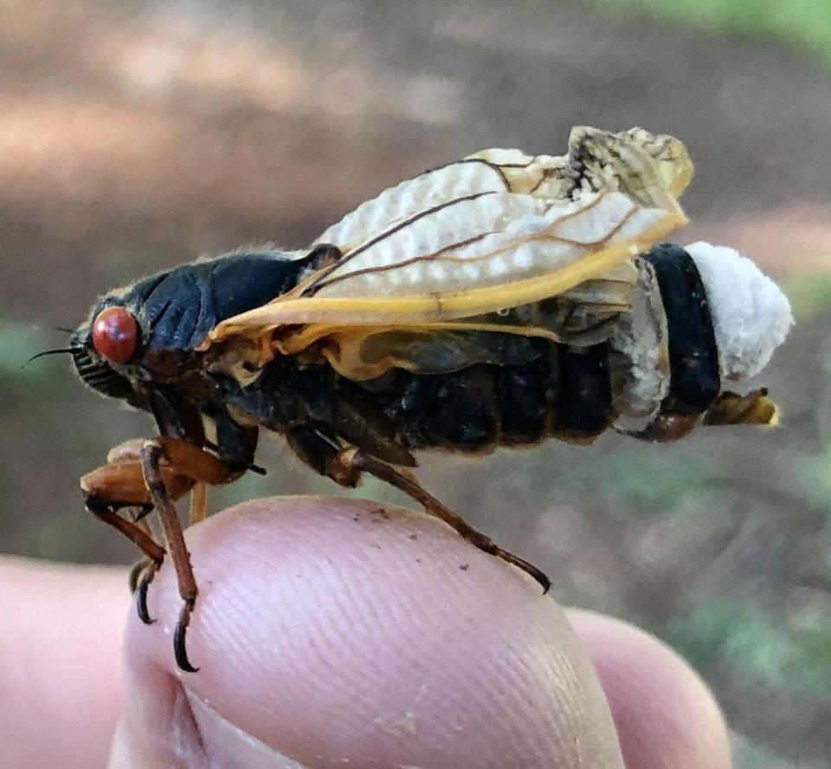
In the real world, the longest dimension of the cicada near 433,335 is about 29 millimetres.
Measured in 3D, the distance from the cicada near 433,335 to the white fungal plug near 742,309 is 13 millimetres.
